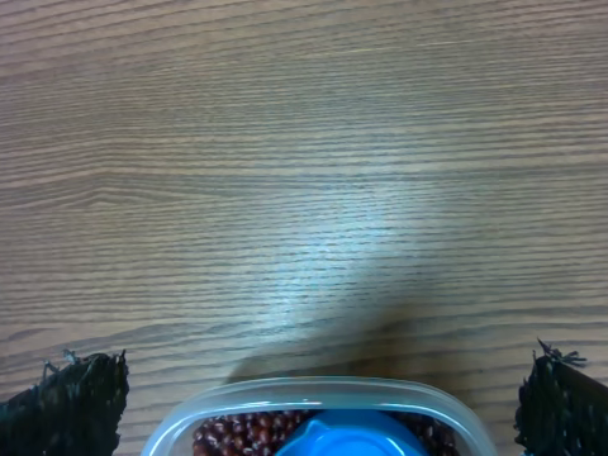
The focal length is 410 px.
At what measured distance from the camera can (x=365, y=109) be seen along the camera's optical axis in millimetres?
263

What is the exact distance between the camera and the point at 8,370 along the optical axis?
10.94 inches

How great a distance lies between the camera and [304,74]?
27.2cm

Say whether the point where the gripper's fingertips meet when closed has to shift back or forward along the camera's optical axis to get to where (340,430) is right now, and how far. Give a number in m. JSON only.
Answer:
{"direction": "forward", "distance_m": 0.071}

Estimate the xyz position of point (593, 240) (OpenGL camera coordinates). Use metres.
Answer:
(0.171, -0.007, -0.231)

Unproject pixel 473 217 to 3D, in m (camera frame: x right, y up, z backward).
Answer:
(0.103, 0.007, -0.244)

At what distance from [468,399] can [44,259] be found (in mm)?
284

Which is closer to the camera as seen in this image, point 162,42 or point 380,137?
point 380,137

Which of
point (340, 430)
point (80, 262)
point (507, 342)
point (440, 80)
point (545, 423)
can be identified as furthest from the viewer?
point (80, 262)

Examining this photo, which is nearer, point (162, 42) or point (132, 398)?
point (132, 398)

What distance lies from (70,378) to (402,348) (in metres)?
0.20

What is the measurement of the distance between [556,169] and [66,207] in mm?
318

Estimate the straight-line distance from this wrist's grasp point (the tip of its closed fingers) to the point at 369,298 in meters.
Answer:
0.16

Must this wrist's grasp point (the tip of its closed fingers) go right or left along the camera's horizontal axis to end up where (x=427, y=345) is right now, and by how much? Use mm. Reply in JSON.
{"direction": "right", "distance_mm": 67}

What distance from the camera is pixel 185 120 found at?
281 millimetres

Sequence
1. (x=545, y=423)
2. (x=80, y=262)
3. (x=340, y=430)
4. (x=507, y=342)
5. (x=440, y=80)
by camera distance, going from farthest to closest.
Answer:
(x=80, y=262), (x=440, y=80), (x=507, y=342), (x=340, y=430), (x=545, y=423)

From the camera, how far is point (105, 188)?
0.28 m

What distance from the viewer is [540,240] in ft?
0.77

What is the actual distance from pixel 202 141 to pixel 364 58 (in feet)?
0.39

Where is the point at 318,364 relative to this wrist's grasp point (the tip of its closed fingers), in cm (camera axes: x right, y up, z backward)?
(0.3, -4.7, -15.2)

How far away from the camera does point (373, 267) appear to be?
249 millimetres

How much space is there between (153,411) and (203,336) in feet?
0.18

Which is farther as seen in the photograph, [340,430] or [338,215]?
[338,215]

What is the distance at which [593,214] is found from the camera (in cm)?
23.3

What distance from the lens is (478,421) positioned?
6.51 inches

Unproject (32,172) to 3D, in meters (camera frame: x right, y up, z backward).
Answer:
(-0.187, 0.038, -0.294)

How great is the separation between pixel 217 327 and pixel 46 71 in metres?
0.22
